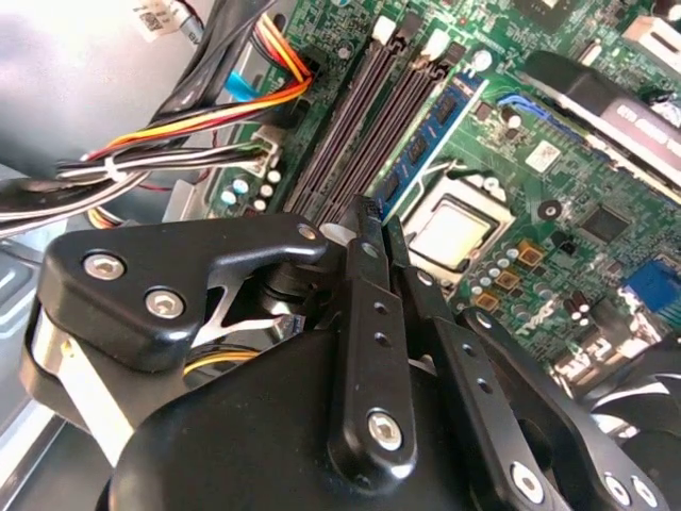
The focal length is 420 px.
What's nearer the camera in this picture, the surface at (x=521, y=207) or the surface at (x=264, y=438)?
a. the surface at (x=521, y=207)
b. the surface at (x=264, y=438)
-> b. the surface at (x=264, y=438)
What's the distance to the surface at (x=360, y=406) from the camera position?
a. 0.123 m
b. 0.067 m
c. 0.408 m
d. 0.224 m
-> b. 0.067 m
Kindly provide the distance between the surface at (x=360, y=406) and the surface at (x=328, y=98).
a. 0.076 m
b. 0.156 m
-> b. 0.156 m
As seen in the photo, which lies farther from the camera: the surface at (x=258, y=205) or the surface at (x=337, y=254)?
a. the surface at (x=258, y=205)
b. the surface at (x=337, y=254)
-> a. the surface at (x=258, y=205)
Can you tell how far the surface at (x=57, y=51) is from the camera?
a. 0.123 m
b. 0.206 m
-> b. 0.206 m
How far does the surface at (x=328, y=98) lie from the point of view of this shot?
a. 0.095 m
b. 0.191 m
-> b. 0.191 m
